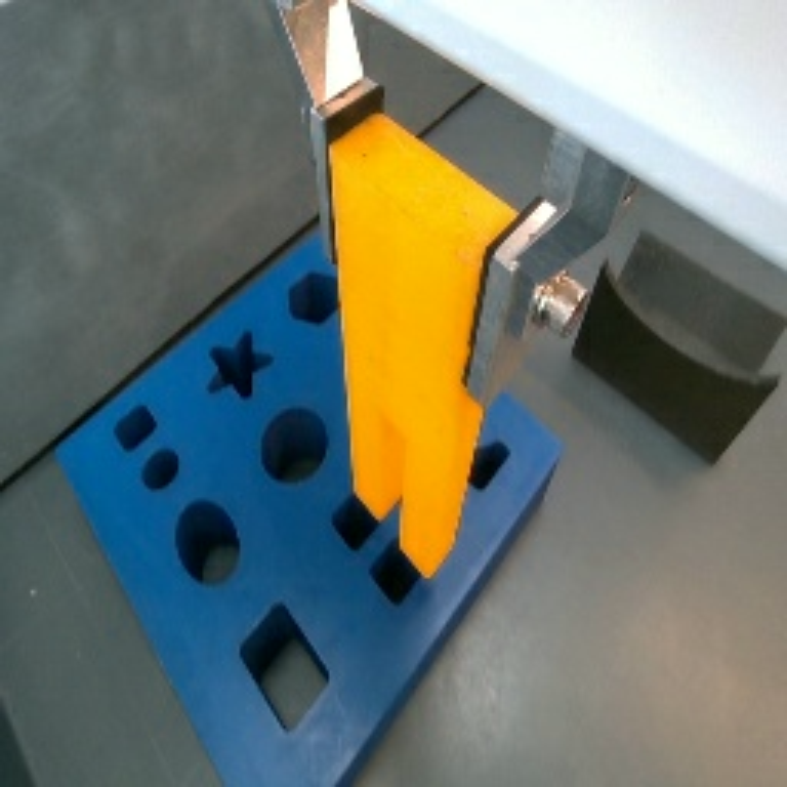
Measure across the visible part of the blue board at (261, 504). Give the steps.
Actual span ≈ 23.3 cm
Endpoints: (123, 393), (439, 647)
Apparent span = sqrt((439 - 123)^2 + (647 - 393)^2) = 405 px
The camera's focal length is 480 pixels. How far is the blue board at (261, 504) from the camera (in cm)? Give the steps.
Distance from the camera = focal length * actual span / apparent span = 480 * 23.3 / 405 = 27.6 cm
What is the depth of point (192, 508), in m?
0.283
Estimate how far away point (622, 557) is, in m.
0.313
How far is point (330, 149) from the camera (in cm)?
13.7
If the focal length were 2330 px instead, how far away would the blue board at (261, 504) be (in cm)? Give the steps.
Distance from the camera = focal length * actual span / apparent span = 2330 * 23.3 / 405 = 134.0 cm
